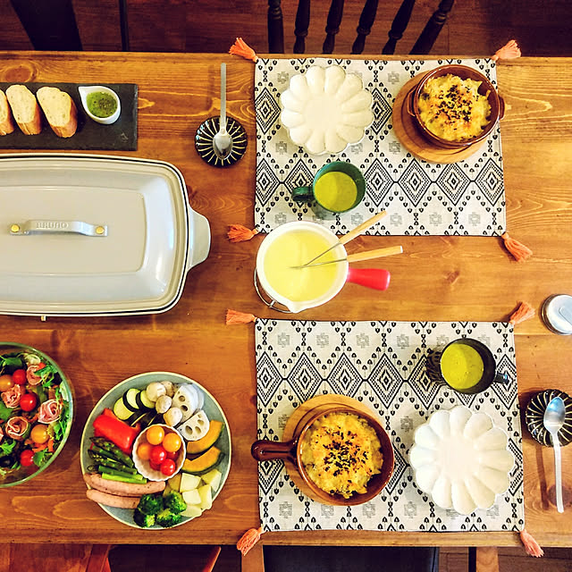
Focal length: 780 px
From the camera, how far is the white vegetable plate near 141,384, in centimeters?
roughly 130.3 centimeters
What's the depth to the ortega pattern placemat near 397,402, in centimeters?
roughly 132.5 centimeters
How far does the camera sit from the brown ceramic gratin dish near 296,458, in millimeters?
roughly 1211 millimeters
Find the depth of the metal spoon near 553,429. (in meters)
roughly 1.311 meters
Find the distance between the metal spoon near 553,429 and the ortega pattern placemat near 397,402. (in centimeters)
roughly 26.5 centimeters
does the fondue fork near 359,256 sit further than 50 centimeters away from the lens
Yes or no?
yes
